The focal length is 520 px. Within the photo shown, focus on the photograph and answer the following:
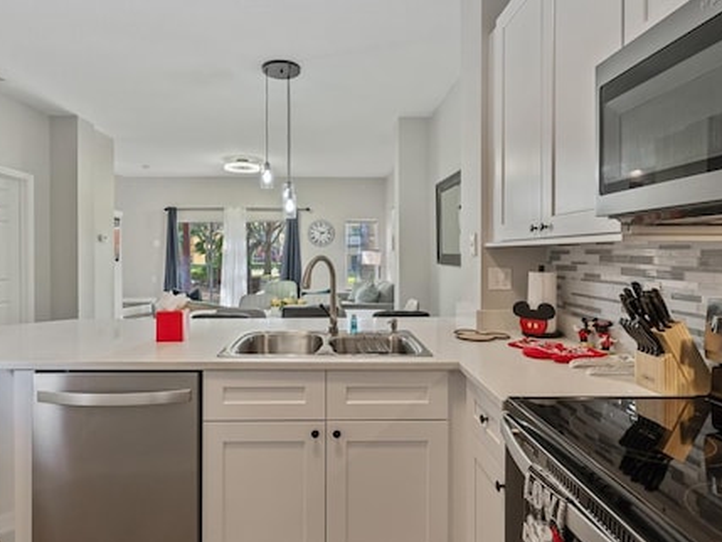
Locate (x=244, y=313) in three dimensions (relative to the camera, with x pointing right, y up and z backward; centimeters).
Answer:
(-93, -34, -401)

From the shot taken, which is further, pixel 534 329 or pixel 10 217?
pixel 10 217

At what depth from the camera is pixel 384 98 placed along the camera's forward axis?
14.9ft

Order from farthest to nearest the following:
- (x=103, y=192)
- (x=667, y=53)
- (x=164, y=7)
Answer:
1. (x=103, y=192)
2. (x=164, y=7)
3. (x=667, y=53)

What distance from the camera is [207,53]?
341 cm

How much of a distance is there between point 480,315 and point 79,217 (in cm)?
431

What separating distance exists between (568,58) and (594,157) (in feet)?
1.43

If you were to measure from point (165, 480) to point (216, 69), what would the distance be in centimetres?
300

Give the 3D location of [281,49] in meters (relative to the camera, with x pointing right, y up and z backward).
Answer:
(-0.54, 1.48, -3.39)

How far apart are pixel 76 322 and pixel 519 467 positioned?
7.95ft

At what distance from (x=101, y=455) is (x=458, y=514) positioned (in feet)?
4.10

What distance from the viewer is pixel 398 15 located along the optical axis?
299 cm

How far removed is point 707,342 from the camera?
1382 mm

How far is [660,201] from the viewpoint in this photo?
1098mm

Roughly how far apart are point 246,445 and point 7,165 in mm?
4040

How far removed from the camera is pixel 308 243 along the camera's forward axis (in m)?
8.96

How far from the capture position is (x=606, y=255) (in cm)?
198

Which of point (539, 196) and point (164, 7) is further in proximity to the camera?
point (164, 7)

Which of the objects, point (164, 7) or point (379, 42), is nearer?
point (164, 7)

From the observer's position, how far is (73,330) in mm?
2391

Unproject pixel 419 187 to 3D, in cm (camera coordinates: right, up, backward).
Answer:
(58, 85, -531)

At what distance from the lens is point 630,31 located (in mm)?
1356

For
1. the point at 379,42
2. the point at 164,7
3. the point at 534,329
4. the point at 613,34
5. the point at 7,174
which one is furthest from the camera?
the point at 7,174
